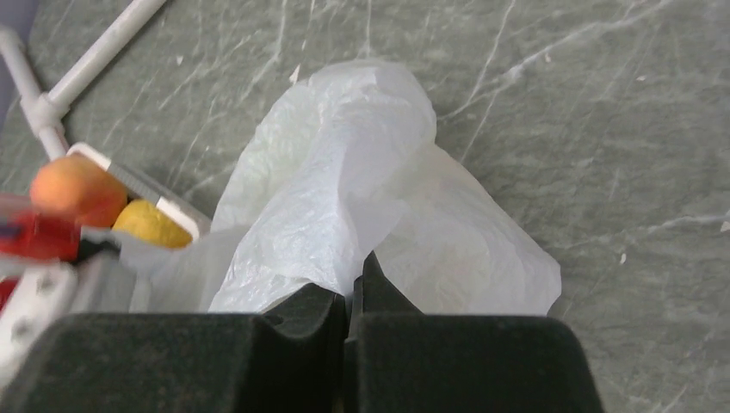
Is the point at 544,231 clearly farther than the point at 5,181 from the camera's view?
No

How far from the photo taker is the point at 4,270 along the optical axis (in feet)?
0.455

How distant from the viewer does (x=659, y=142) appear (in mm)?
303

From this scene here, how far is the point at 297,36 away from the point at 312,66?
0.046 m

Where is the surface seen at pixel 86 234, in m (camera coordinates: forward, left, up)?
(0.152, 0.118, -0.012)

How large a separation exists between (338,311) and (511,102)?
1.045 ft

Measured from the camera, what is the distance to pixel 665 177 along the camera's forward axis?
298 mm

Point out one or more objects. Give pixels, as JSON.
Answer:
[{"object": "plastic bag", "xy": [344, 197]}]

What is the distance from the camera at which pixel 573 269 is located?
309 mm

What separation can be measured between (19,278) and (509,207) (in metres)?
0.321

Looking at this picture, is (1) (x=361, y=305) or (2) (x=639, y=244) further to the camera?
(2) (x=639, y=244)

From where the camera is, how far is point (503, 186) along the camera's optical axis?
1.100 ft

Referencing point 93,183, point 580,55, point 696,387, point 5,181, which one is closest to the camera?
point 696,387

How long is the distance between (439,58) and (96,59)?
458 millimetres

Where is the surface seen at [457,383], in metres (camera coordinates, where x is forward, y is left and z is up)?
(0.030, -0.007, -0.014)

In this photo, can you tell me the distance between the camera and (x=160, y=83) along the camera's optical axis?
1.592 ft

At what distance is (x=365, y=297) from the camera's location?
0.295 feet

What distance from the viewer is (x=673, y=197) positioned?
0.294 metres
